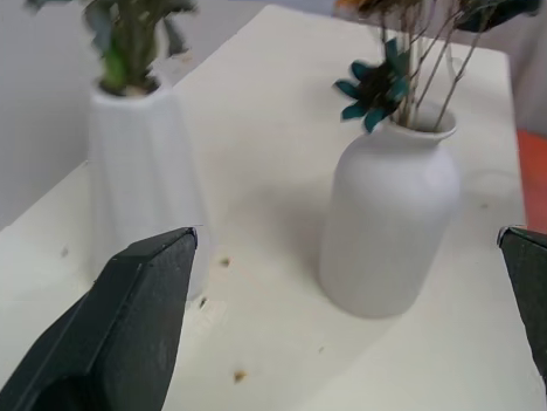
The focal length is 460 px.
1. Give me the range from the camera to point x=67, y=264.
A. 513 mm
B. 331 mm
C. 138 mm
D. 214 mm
B.
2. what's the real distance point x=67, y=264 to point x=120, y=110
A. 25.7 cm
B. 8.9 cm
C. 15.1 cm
C.
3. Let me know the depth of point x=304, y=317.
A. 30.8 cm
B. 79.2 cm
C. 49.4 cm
A.
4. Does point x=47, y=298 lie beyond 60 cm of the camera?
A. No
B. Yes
A.
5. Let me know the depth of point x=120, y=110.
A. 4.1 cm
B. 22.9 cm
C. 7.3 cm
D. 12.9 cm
B.
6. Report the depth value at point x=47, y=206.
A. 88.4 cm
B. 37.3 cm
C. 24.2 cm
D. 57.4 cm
B.
